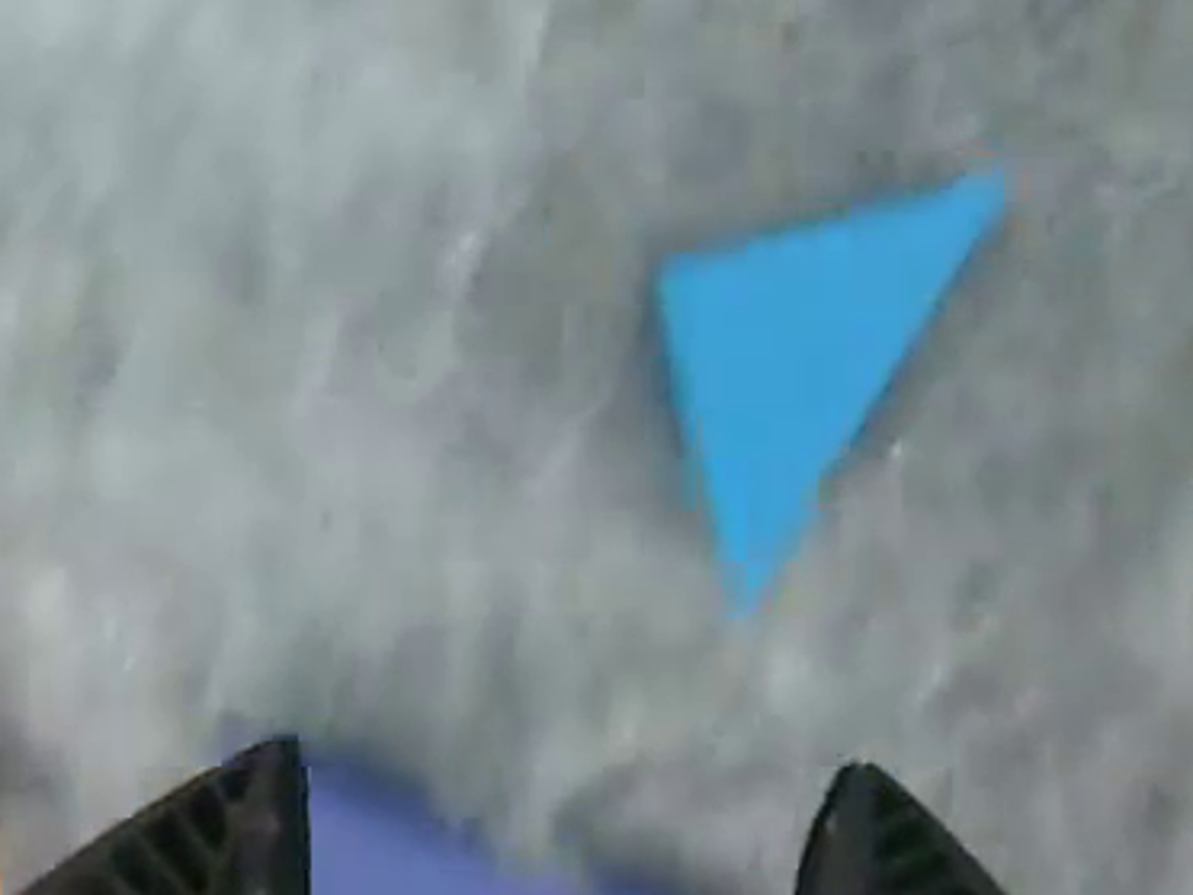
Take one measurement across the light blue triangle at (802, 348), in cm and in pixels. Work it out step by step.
Actual size ≈ 2.6 cm
Edges: (665, 263), (880, 397)
Size in pixels = √((880 − 665)² + (397 − 263)²) = 253 px
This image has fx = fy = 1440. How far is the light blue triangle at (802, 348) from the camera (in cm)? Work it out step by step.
Distance from the camera = focal length × actual size / size in pixels = 1440 × 2.6 / 253 = 14.8 cm
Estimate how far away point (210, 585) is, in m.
0.159
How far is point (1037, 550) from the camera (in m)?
0.158
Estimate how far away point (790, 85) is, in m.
0.143
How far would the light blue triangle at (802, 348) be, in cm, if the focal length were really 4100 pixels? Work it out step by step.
Distance from the camera = focal length × actual size / size in pixels = 4100 × 2.6 / 253 = 42.1 cm
